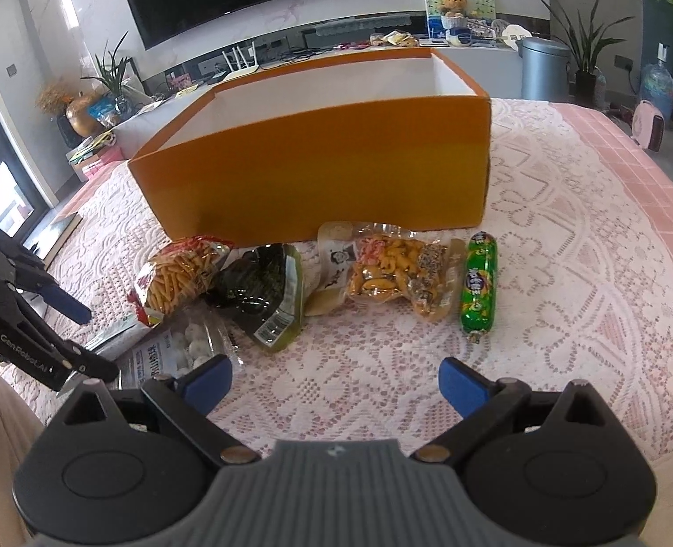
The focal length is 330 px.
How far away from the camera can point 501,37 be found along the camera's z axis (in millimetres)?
1205

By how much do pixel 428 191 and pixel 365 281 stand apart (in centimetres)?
8.8

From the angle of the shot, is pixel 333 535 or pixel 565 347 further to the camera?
pixel 565 347

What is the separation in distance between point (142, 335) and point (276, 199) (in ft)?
0.502

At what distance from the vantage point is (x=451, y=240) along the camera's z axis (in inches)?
9.91

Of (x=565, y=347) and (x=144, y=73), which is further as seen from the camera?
(x=144, y=73)

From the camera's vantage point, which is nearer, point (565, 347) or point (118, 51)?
point (565, 347)

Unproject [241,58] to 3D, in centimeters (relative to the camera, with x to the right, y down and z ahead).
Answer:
(-54.0, -123.3, 154.7)

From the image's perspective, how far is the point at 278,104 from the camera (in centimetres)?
38.9

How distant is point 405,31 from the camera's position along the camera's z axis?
1449 mm

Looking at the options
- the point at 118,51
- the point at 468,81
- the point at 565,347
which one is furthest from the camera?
the point at 118,51

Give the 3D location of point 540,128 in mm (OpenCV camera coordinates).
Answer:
(289, -207, 370)

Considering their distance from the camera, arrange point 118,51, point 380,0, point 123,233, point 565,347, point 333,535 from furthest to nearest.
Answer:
1. point 118,51
2. point 380,0
3. point 123,233
4. point 565,347
5. point 333,535

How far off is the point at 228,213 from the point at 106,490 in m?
0.253

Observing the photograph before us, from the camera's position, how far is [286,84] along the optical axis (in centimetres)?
36.8

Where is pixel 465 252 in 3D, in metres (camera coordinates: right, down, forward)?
(0.097, -0.017, 0.238)

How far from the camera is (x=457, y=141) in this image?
0.206m

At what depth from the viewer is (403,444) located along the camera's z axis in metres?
0.163

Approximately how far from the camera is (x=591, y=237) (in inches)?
9.01

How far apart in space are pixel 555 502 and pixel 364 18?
1995mm

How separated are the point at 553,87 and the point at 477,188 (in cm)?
146.3

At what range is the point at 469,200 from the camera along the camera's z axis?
0.242 metres

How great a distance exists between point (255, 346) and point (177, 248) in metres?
0.095
